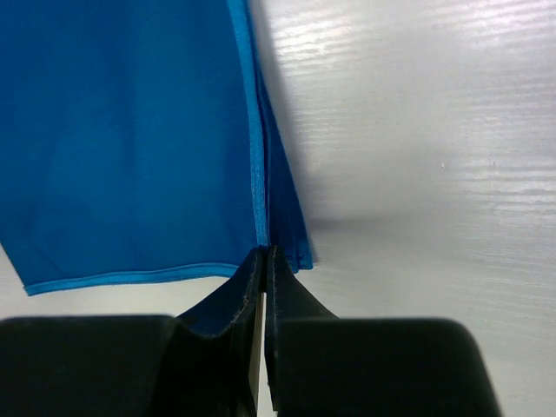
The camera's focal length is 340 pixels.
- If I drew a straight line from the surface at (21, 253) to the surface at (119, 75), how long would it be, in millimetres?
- About 173 mm, straight-line.
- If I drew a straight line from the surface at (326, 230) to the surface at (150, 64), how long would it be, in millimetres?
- About 115 mm, straight-line.
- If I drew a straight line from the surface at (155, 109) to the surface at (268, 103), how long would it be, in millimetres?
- About 58 mm, straight-line.
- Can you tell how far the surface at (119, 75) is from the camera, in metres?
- It's about 0.169 m away.
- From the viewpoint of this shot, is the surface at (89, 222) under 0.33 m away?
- Yes
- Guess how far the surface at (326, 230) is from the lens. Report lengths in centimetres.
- 17.0 cm or so.
